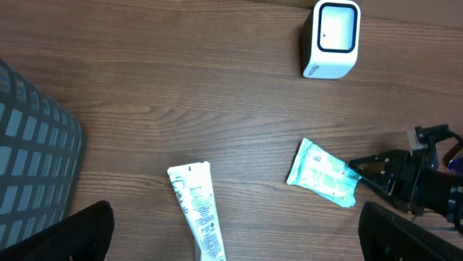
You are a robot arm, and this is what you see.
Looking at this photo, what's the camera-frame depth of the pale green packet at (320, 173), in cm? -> 42.8 cm
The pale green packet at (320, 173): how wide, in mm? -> 75 mm
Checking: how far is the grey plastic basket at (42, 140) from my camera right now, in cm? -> 26.7 cm
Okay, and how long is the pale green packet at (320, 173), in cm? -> 12.3 cm
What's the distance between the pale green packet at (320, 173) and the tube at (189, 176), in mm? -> 236 mm
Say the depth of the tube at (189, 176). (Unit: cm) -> 38.5 cm
